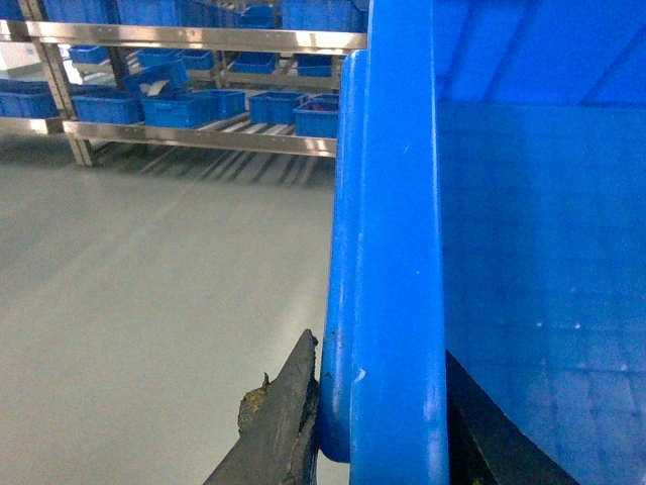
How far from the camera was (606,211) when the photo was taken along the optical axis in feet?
0.846

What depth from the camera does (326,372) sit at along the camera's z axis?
0.272ft

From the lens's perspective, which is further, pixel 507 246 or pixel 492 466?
pixel 507 246

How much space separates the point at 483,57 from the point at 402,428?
0.762 feet

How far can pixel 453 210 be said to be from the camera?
258 mm

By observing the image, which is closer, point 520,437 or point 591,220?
point 520,437

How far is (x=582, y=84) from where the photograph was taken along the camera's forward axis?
0.262 metres

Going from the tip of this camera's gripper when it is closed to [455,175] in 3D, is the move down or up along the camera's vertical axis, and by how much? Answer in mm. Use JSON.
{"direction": "up", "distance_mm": 72}

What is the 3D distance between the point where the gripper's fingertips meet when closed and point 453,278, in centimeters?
15.9

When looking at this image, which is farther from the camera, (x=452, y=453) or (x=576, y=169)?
(x=576, y=169)

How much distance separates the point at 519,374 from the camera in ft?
0.730

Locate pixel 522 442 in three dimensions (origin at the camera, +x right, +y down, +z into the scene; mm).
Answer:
(31, 31, 66)

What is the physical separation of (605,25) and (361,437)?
0.815 feet

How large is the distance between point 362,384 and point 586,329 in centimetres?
21.6

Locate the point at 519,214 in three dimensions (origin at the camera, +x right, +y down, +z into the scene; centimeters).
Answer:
(11.7, -2.3, 25.8)

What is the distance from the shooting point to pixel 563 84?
262mm

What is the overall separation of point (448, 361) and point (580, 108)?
0.273 meters

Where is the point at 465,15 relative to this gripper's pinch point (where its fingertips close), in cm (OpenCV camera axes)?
(6.0, -14.4, 11.0)

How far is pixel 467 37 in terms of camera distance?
8.75 inches

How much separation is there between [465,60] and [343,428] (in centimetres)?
22.8

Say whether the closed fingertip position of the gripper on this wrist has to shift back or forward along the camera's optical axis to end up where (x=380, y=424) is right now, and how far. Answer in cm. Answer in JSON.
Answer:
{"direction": "back", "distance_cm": 3.5}

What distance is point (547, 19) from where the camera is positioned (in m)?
0.210

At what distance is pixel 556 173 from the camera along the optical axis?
26.8 centimetres

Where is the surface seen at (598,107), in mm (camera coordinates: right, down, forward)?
(183, -99, 282)

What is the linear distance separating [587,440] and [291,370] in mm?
201
